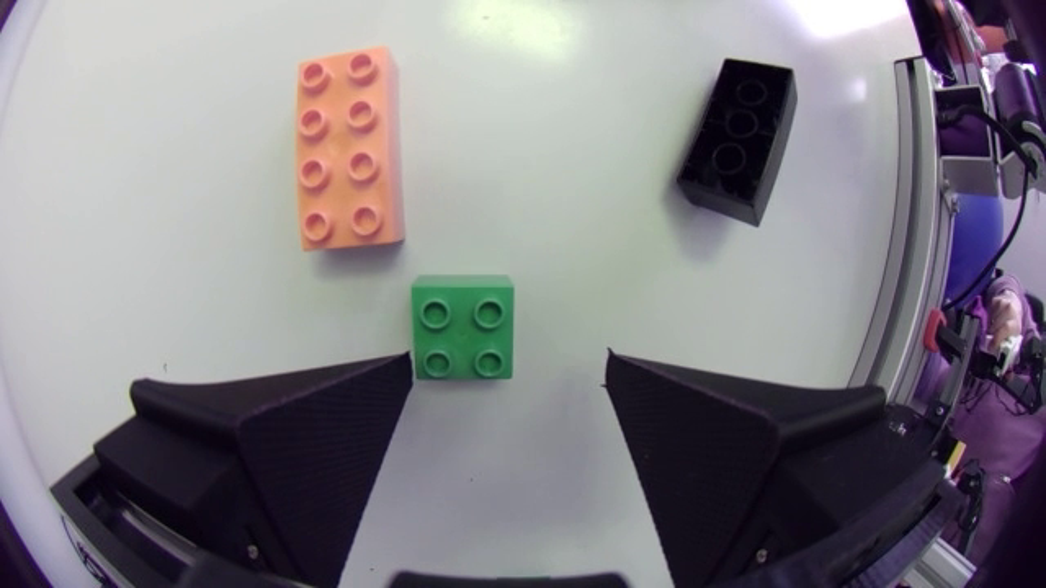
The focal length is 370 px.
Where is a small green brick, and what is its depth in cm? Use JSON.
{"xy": [463, 327], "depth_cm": 11.2}
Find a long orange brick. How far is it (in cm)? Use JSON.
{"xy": [348, 147], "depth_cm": 10.1}
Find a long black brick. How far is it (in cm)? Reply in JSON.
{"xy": [739, 120], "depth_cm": 11.0}
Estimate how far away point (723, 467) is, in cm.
5.4
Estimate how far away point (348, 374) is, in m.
0.078
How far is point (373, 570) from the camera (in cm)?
14.8
